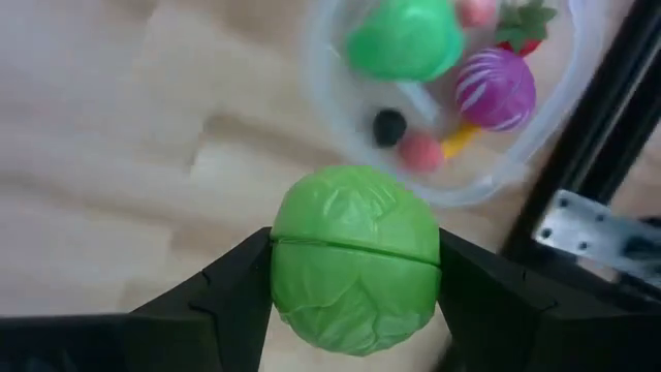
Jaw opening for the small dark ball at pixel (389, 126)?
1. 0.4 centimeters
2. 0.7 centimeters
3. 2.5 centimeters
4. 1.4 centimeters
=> 3
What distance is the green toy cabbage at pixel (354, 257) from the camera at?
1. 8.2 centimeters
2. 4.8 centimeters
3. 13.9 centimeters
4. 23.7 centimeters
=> 1
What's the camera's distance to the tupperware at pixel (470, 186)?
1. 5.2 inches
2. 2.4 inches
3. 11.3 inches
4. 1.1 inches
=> 3
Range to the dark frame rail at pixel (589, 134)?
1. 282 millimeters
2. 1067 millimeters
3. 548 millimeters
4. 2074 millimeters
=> 1
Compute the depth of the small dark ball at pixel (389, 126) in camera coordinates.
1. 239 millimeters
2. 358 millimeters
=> 1
